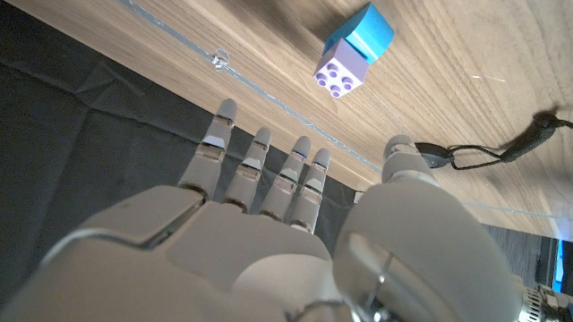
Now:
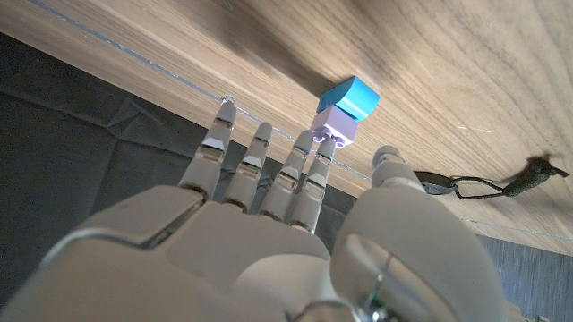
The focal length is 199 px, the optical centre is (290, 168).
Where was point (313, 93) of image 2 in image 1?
[319, 37]
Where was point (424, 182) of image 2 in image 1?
[423, 152]
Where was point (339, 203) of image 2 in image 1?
[328, 189]
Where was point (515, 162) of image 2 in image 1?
[520, 121]
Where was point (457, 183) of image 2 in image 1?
[454, 154]
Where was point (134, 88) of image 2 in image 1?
[109, 48]
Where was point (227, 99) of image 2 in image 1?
[220, 58]
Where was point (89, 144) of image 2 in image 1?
[53, 110]
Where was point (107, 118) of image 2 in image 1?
[77, 83]
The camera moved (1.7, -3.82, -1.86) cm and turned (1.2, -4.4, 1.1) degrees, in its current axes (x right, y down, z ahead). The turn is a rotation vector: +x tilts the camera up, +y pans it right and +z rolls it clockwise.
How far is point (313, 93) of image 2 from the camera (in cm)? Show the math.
Match in image 1: (319, 37)
Lens distortion: small, but non-square pixels can throw off triangulation
Depth: about 20.7 cm
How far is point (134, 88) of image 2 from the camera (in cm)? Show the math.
Match in image 1: (109, 48)
Lens distortion: small, but non-square pixels can throw off triangulation
Depth: about 42.2 cm
